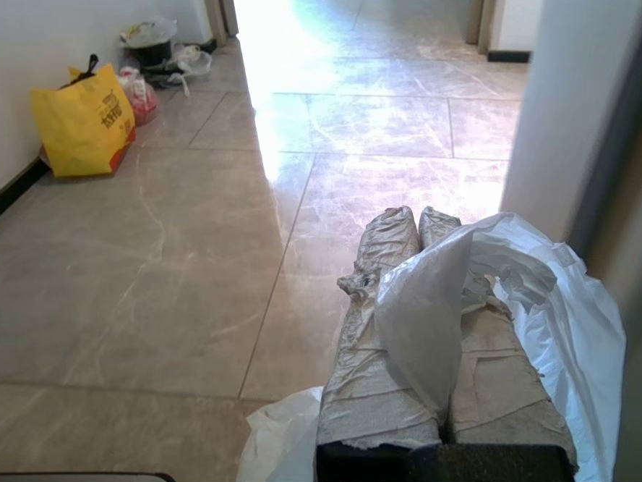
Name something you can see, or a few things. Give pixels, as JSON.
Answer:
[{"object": "trash bag", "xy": [546, 313]}]

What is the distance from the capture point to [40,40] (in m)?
1.438

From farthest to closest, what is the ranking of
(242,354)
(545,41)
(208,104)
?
(208,104)
(242,354)
(545,41)

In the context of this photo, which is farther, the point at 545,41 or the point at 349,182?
the point at 349,182

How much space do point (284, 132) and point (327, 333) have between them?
83.3 cm

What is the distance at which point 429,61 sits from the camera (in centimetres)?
194.7

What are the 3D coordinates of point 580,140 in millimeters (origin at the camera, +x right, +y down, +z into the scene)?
(155, -61, 265)

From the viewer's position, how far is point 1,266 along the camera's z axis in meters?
1.156

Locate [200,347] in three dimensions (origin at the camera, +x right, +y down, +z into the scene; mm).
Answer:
(-229, 204, 929)

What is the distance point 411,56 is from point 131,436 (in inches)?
69.94

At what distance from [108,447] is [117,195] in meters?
0.746

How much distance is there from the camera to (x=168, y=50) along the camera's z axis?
1783mm

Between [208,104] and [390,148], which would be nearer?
[390,148]

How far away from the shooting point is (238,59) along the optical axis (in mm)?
2061

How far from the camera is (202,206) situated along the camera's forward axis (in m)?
1.275

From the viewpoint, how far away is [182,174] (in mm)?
1406

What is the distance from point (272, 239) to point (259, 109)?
0.713 meters

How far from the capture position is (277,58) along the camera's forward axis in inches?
80.96
